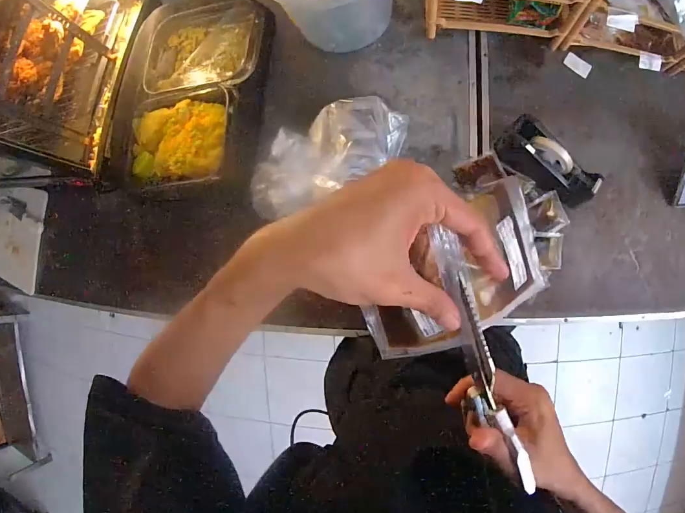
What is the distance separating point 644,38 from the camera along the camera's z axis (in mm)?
586

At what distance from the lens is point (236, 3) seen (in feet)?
2.463

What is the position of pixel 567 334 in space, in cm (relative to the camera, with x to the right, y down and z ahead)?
(88.1, 32.5, 139.1)

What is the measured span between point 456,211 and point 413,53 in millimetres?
650

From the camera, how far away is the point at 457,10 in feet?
2.279

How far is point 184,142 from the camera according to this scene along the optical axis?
77.7 centimetres

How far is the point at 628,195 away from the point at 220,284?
76.5 centimetres

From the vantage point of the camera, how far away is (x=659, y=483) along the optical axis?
1.256m

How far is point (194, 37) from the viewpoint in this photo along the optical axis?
2.684 feet

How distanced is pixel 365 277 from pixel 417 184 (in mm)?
55

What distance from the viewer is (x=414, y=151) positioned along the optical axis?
2.310 ft

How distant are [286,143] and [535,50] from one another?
0.559 metres

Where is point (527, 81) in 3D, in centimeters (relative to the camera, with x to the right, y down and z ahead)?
(36.6, -36.7, 70.1)

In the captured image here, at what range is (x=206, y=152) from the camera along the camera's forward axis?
0.772 m

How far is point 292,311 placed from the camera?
28.5 centimetres

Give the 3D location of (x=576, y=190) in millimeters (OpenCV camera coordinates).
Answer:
(413, -118, 616)
